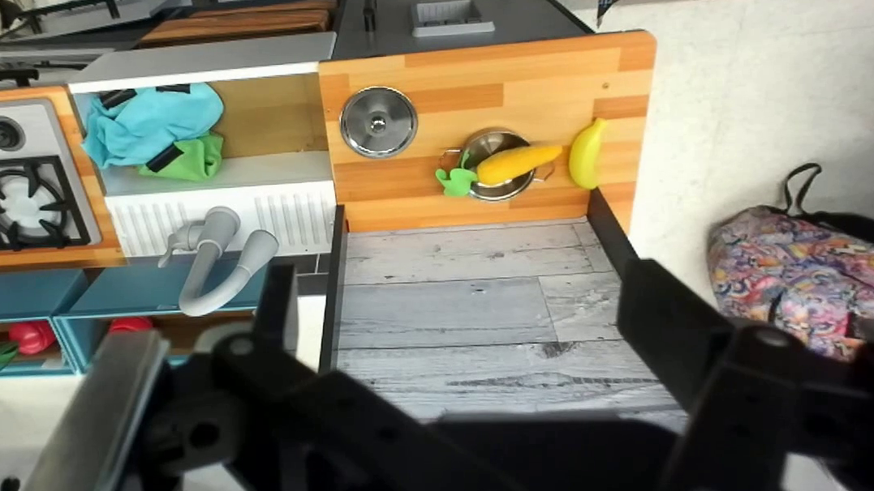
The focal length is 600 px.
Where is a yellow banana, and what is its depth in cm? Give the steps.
Location: (585, 147)
Edges: (581, 186), (589, 126)
Size in pixels = √((589 - 581)² + (186 - 126)²) = 61 px
True size ≈ 7.8 cm
Distance = focal length × true size / size in pixels = 600 × 7.8 / 61 = 76.7 cm
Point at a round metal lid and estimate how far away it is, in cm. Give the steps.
Location: (380, 117)
Edges: (340, 122), (416, 122)
Size in pixels = 416 - 340 = 76 px
True size ≈ 9.7 cm
Distance = focal length × true size / size in pixels = 600 × 9.7 / 76 = 76.6 cm
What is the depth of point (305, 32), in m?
0.934
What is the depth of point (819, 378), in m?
0.102
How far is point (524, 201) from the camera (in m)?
0.803
